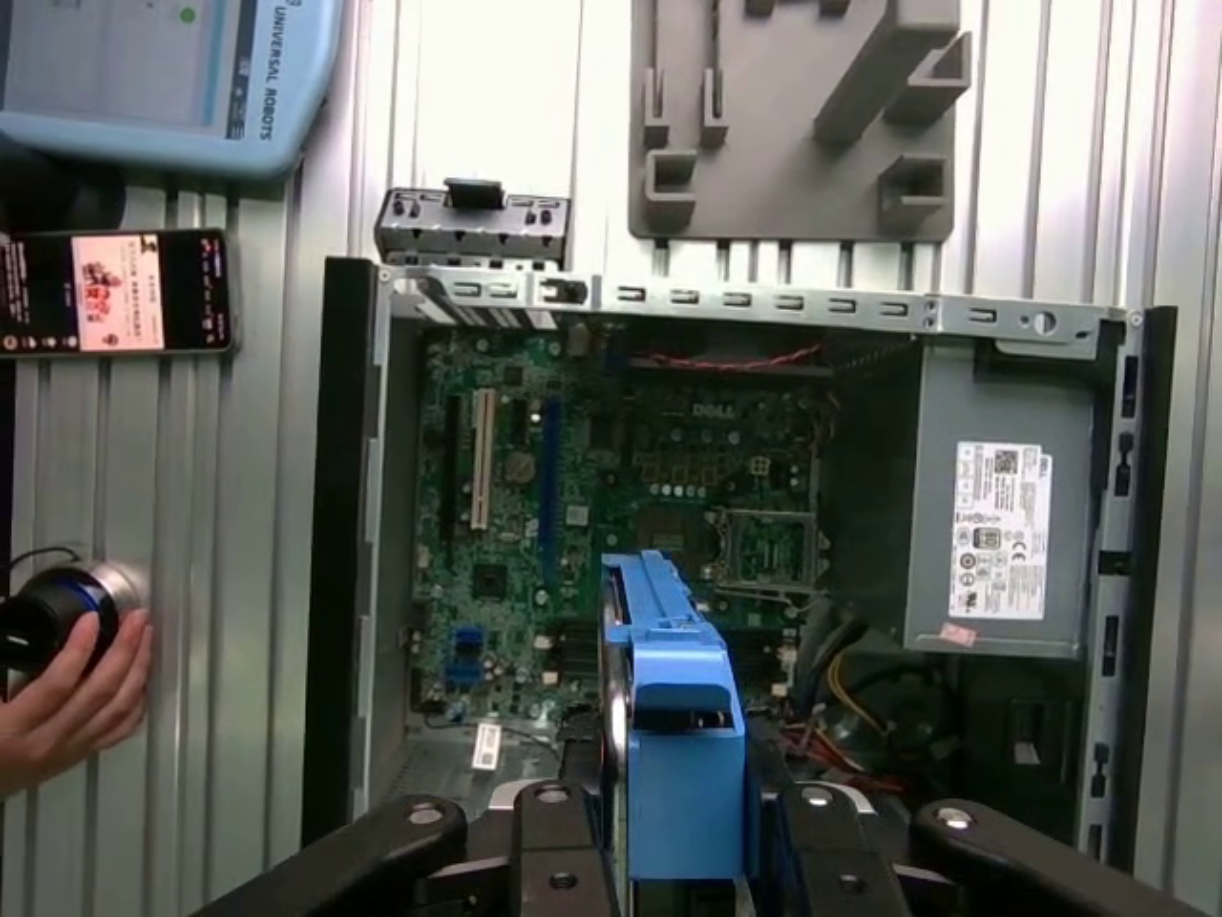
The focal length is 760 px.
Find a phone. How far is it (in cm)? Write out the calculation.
Position in the image: (83, 295)
Endpoints: (115, 231), (118, 354)
Size in the image = sqrt((118 - 115)^2 + (354 - 231)^2) = 123 px
Actual size: about 7.6 cm
Depth = focal length * actual size / size in the image = 760 * 7.6 / 123 = 47.0 cm
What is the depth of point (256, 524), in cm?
49.0
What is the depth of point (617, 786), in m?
0.137
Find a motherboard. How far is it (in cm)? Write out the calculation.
Position in the image: (569, 453)
Endpoints: (417, 517), (820, 534)
Size in the image = sqrt((820 - 417)^2 + (534 - 517)^2) = 403 px
Actual size: about 24.6 cm
Depth = focal length * actual size / size in the image = 760 * 24.6 / 403 = 46.4 cm
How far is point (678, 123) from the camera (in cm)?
47.4
